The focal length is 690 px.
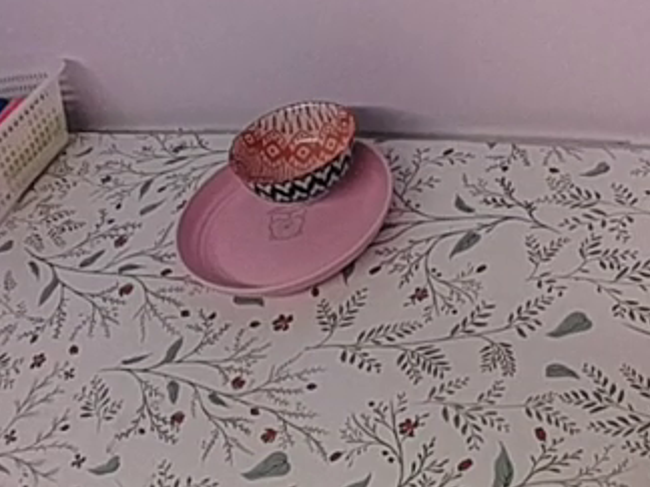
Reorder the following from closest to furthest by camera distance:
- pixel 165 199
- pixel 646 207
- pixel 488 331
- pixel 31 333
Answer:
pixel 488 331
pixel 646 207
pixel 31 333
pixel 165 199

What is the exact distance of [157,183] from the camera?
721mm

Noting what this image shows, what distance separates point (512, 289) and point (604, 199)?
11.7 centimetres

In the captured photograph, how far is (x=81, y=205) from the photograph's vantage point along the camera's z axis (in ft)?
2.417

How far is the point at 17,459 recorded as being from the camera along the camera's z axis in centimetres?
50.0

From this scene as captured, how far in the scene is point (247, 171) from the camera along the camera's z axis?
2.001 feet

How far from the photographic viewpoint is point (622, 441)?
0.372m

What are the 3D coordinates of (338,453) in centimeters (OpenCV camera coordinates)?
(0.6, 13.6, 43.0)

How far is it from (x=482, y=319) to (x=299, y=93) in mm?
340

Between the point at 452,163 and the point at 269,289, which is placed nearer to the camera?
the point at 269,289

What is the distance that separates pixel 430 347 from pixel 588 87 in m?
0.275

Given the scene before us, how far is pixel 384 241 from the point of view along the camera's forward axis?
0.559 metres

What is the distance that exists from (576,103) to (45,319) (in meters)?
0.531

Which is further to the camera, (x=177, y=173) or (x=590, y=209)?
(x=177, y=173)

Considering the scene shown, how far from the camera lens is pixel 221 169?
0.650 m

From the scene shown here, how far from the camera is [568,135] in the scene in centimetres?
60.1

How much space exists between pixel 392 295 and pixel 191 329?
16.6 centimetres

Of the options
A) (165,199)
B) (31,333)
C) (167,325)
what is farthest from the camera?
(165,199)

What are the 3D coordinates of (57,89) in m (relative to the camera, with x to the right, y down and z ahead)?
(-0.336, -0.185, 0.793)

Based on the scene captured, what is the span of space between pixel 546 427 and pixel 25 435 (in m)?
0.405

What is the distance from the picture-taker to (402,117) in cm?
66.6

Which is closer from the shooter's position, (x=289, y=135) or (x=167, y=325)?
(x=167, y=325)

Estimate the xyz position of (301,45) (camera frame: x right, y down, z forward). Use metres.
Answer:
(-0.025, -0.194, 0.651)
